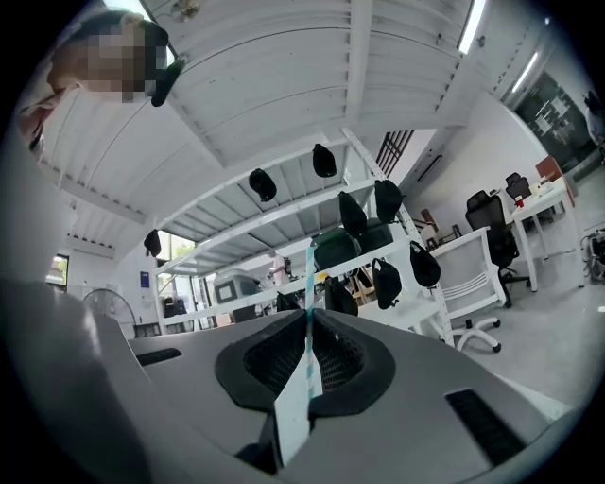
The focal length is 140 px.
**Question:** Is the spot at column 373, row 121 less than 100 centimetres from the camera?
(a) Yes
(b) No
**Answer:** b

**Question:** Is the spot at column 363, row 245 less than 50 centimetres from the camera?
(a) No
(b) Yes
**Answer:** a

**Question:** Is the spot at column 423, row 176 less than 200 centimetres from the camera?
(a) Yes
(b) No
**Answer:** b

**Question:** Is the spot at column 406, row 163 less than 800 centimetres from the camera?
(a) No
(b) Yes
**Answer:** b

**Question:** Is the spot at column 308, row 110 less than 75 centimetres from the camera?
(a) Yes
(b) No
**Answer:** b

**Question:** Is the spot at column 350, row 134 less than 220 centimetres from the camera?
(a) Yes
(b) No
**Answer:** a

